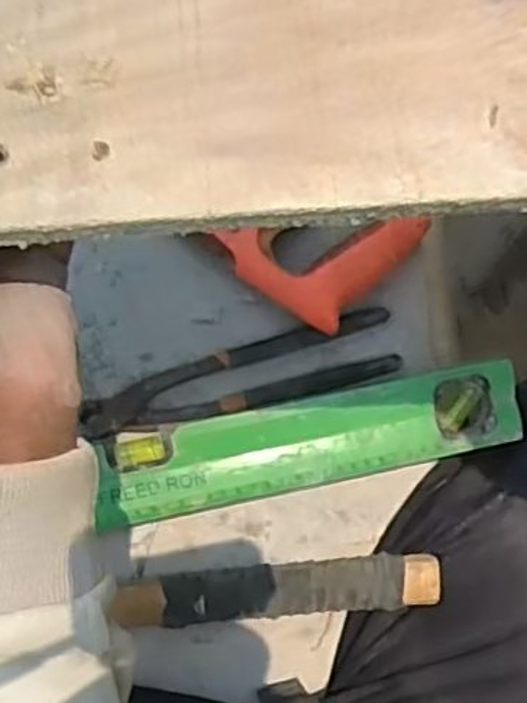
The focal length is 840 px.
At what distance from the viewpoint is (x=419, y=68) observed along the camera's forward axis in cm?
29.1

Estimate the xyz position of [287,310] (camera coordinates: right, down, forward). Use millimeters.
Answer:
(17, -24, 597)

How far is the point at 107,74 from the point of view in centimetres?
29.2

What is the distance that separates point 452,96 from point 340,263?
11.44 inches

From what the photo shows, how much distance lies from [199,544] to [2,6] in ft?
1.229

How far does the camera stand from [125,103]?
29.0cm

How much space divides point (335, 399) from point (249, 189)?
305 millimetres

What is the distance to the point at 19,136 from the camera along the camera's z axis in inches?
11.33

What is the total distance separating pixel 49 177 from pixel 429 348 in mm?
390

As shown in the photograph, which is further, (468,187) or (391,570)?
(391,570)

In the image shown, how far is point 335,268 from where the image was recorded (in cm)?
57.9

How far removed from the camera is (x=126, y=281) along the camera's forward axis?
2.035 ft

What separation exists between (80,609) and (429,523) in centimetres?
34.6

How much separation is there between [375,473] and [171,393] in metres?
0.157

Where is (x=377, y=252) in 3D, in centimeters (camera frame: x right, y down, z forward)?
(7.6, -6.1, 58.4)

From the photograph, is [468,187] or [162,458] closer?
[468,187]

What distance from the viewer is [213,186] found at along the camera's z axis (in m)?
0.283

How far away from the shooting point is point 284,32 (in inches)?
11.55

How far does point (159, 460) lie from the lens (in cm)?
56.1

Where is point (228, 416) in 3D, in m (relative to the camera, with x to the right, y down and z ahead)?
(-0.024, 0.046, 0.566)
